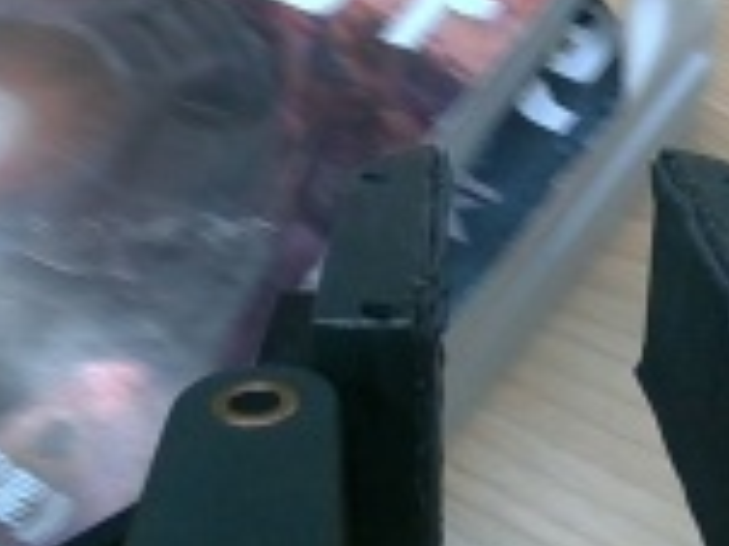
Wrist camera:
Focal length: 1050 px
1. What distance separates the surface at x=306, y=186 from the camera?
145 mm
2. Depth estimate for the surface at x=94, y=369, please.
133 mm
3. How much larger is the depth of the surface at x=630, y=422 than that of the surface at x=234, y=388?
87 mm
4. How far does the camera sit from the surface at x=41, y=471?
127 mm
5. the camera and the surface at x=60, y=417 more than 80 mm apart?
yes
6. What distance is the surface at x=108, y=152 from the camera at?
154 mm
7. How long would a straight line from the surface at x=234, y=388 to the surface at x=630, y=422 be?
101 mm
